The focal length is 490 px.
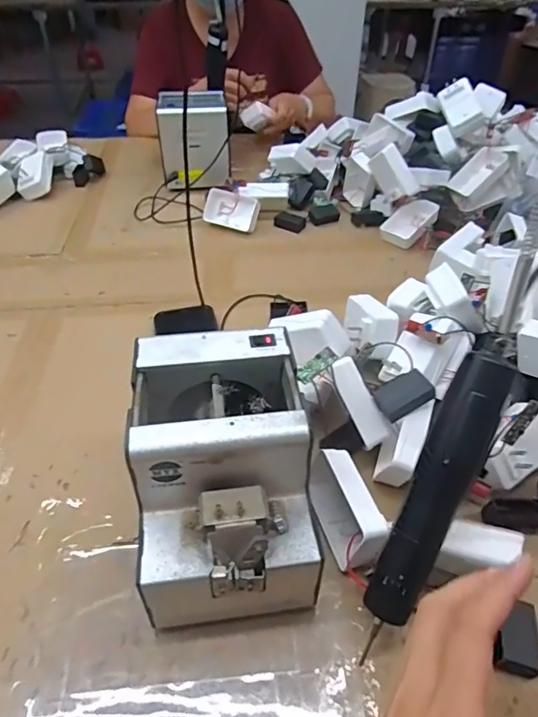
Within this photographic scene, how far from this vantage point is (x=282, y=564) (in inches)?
13.08

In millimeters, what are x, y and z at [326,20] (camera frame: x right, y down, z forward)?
(229, -1342, 1963)

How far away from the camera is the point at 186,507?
1.174 feet

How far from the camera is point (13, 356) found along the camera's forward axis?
23.46 inches

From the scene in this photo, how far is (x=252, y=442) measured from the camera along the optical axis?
0.332 meters

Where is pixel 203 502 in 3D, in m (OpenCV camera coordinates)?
(-0.045, 0.099, 0.341)

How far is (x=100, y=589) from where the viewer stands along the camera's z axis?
39.6 cm

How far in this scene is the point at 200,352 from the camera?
1.289ft

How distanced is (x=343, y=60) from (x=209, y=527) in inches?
88.05

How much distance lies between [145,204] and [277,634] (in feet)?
2.459

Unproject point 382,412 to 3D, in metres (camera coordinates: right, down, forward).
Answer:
(0.105, 0.050, 0.457)

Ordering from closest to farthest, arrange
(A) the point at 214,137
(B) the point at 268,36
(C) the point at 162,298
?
1. (C) the point at 162,298
2. (A) the point at 214,137
3. (B) the point at 268,36

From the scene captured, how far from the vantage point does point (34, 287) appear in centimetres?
69.8

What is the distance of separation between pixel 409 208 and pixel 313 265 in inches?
7.61

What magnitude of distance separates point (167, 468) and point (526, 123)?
0.914 m

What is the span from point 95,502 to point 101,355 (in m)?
0.197

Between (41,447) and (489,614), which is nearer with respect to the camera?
(489,614)

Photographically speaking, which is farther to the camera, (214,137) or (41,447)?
(214,137)

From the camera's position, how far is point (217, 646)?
0.367m

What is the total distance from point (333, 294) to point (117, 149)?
68.3 centimetres

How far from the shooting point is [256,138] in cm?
113.0

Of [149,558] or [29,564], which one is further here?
[29,564]

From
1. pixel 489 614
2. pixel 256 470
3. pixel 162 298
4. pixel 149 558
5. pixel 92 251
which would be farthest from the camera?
pixel 92 251
